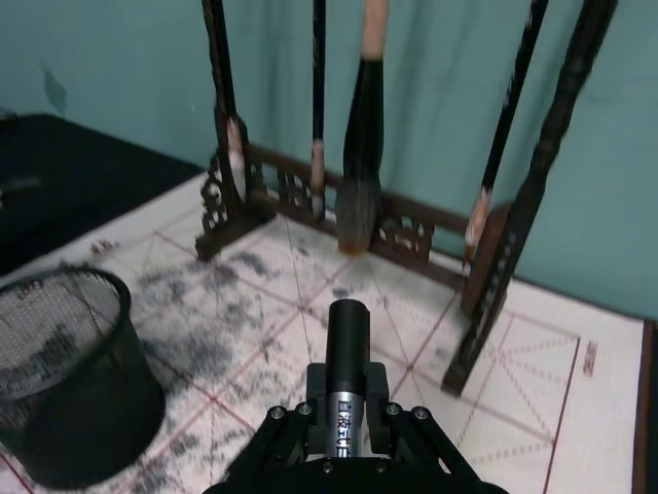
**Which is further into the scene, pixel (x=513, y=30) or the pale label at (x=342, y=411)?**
Pixel (x=513, y=30).

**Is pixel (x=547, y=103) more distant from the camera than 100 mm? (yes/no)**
Yes.

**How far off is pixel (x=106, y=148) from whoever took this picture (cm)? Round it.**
58 cm.

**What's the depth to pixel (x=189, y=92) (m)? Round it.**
0.49 m.

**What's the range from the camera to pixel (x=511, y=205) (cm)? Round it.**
23 cm.

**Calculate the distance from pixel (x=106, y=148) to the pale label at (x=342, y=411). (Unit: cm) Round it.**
57 cm.

